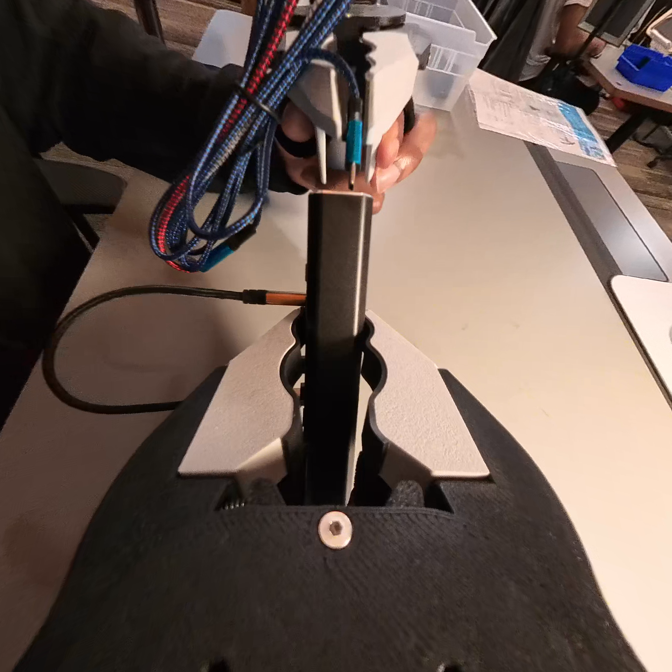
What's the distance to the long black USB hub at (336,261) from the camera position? 106 mm.
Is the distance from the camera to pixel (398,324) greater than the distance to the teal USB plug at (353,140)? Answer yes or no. Yes.
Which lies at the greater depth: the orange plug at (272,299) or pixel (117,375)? Pixel (117,375).
